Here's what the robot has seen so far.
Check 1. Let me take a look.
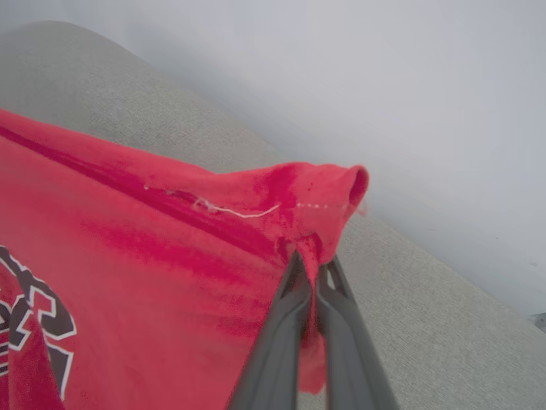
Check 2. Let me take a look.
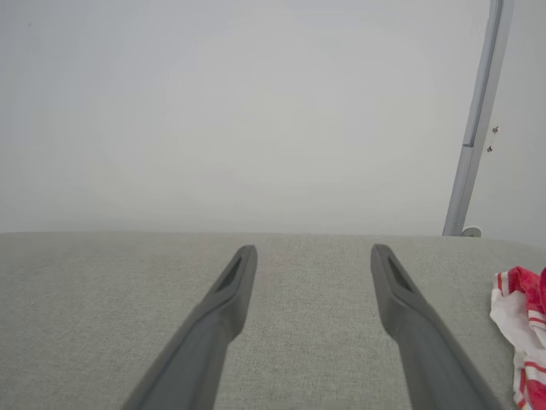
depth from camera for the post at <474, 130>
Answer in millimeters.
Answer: ~494 mm.
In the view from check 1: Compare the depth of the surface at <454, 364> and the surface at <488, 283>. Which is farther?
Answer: The surface at <488, 283>.
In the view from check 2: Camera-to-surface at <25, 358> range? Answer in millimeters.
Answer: ~279 mm.
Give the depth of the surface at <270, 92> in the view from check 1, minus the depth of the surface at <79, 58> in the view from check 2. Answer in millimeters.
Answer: -78 mm.
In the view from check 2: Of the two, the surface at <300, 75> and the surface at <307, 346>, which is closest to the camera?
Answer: The surface at <307, 346>.
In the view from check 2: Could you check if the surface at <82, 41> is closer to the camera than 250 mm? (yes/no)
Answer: No.
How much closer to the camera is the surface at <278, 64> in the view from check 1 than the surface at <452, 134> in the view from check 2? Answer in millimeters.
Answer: 69 mm.
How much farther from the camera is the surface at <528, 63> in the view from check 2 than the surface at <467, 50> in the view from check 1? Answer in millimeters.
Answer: 176 mm.
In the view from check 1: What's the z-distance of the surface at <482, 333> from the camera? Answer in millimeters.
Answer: ~298 mm.
